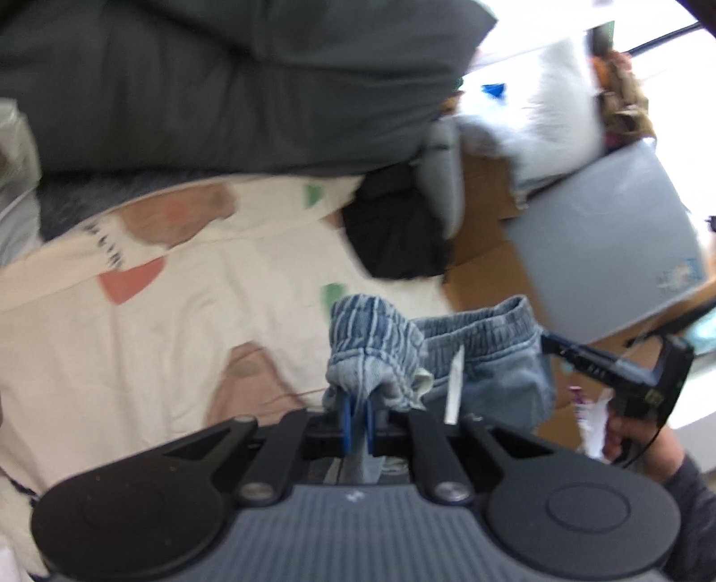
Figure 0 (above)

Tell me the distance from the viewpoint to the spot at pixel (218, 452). 0.072 metres.
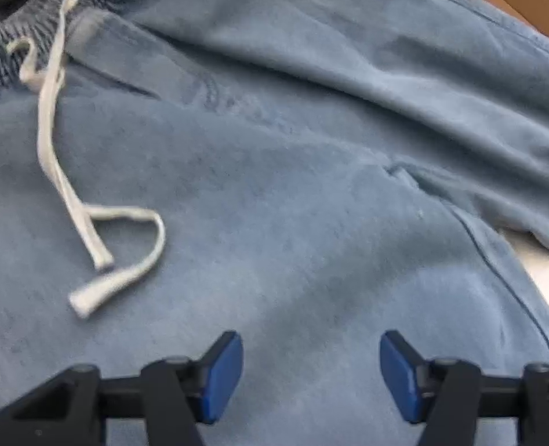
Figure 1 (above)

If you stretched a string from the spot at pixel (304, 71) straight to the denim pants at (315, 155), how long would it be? 0.077 metres.
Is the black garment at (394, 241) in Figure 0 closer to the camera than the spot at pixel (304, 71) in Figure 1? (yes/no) No.
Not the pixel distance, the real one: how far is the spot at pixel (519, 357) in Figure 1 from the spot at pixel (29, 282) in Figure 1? 0.279 metres.
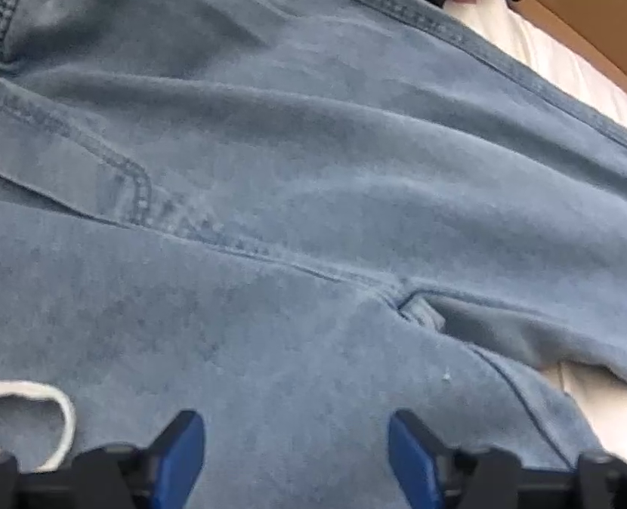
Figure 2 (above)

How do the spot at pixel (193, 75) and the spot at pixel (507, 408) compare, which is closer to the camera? The spot at pixel (507, 408).
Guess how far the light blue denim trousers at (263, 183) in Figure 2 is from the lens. 0.288 metres.
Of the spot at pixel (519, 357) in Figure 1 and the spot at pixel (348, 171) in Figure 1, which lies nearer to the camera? The spot at pixel (519, 357) in Figure 1.
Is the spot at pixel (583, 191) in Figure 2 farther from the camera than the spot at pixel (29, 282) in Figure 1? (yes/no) Yes.
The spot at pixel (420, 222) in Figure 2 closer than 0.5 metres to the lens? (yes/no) Yes.
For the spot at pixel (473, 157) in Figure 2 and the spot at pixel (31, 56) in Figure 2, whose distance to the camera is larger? The spot at pixel (473, 157) in Figure 2.
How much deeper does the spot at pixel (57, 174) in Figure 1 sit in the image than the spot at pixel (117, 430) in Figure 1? 0.039 metres.
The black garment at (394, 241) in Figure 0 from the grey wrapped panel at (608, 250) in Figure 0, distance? 0.613 metres.
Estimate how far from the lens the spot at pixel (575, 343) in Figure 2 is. 0.298 metres.
